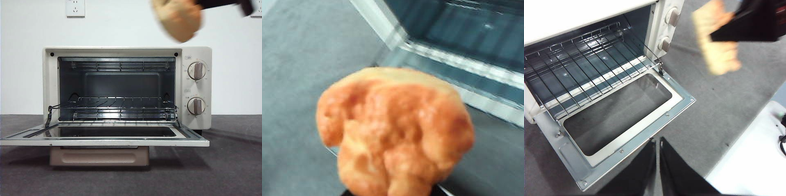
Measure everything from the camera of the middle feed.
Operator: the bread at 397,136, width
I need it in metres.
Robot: Something like 0.042m.
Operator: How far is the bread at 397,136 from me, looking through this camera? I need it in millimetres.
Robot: About 83mm from the camera.
